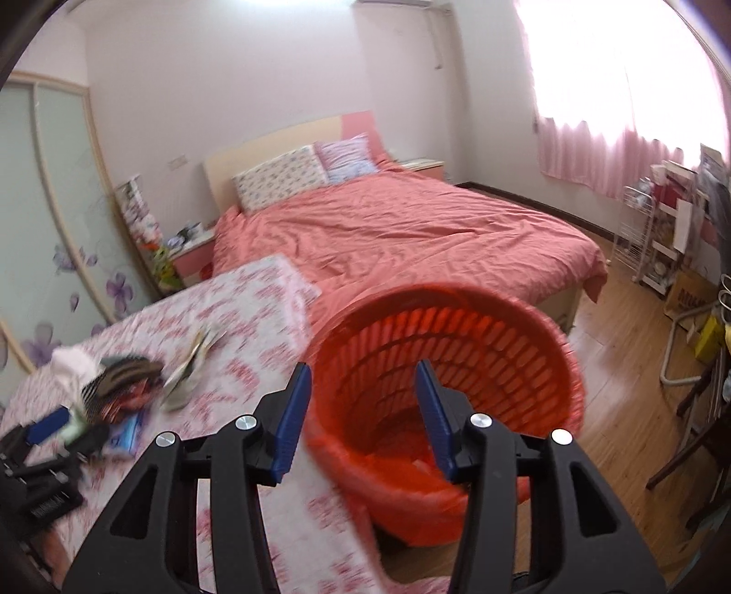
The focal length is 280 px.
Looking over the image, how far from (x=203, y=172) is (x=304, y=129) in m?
0.896

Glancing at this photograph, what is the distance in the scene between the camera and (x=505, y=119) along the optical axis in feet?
6.600

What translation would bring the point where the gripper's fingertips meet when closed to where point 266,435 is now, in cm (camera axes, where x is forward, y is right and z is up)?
(-5.6, -3.0, -0.4)

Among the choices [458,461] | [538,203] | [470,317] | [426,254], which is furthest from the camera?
[538,203]

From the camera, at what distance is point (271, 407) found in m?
0.086

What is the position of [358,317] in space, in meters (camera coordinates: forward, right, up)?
(0.332, -0.007, -0.022)

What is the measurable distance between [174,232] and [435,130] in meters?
2.633

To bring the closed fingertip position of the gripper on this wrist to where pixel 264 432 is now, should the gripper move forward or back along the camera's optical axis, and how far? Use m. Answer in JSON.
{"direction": "back", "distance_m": 0.054}

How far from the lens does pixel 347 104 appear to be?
2.025 metres

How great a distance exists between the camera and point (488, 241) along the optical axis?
35.04 inches

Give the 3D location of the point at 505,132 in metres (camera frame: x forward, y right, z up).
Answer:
(2.102, 1.340, 1.580)

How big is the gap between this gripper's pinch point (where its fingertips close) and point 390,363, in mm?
268

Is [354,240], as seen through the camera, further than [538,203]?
No

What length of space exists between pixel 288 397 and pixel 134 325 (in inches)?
21.35

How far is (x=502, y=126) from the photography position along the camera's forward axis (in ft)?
6.842

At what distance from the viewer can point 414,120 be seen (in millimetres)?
2314

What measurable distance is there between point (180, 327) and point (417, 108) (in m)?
2.791

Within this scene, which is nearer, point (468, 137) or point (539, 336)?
point (539, 336)

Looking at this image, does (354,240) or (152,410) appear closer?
(152,410)

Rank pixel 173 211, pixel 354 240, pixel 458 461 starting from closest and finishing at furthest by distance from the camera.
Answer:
pixel 458 461 → pixel 354 240 → pixel 173 211

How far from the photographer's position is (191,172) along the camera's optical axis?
5.864 feet

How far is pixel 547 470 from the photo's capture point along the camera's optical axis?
55 millimetres

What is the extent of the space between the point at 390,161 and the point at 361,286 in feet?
5.856

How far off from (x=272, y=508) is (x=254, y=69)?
2.576 meters

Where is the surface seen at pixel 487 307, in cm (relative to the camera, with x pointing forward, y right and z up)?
(32.6, 15.2, -1.1)

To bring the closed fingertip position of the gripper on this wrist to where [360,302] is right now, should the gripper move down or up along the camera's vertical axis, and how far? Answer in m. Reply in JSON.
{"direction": "up", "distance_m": 0.032}

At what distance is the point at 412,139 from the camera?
240.4cm
